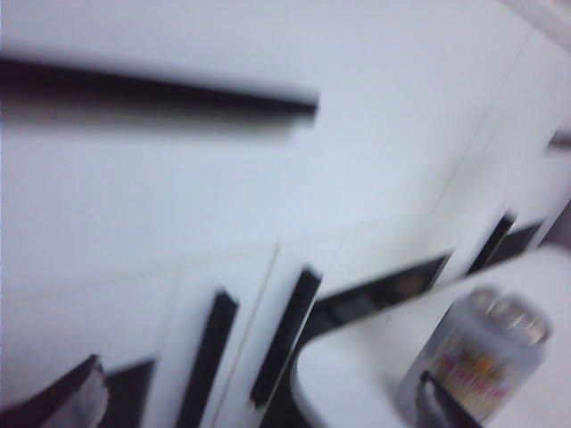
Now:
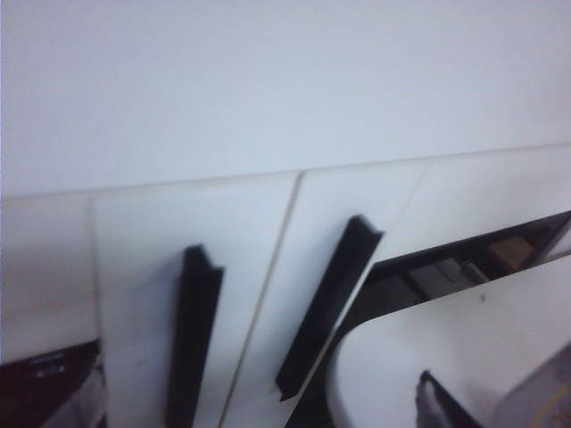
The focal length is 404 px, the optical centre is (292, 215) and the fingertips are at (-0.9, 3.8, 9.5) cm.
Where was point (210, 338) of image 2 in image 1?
[220, 355]
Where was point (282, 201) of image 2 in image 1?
[267, 259]
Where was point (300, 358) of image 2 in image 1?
[270, 373]
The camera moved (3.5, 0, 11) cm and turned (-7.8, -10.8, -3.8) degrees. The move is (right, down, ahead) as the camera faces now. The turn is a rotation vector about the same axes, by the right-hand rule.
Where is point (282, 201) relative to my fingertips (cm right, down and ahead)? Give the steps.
Same point in image 1: (267, 259)
Lens distortion: small
Corrected for the turn = (267, 259) rotated by (7.8, 10.8, 3.8) degrees = (342, 205)
Shift in x = 342 - 282 = 60 px
Pixels from centre = 342 - 292 = 50 px
Depth = (focal length * move right - pixels from centre * move ahead) / shift = (404 * 3.5 - 50 * 11) / 60 = (1414 - 550) / 60 = 864 / 60 = 14.4 cm
Right of the camera = (x - centre x) * depth / focal length = (282 - 292) * 14.4 / 404 = -0.4 cm
Down from the camera = (y - centre y) * depth / focal length = (201 - 215) * 14.4 / 404 = -0.5 cm
From the fingertips = (right, down, depth) - fingertips = (-0.4, -0.5, 14.4) - (-0.9, 3.8, 9.5) = (0.5, -4.3, 4.9) cm
Between the fingers? no
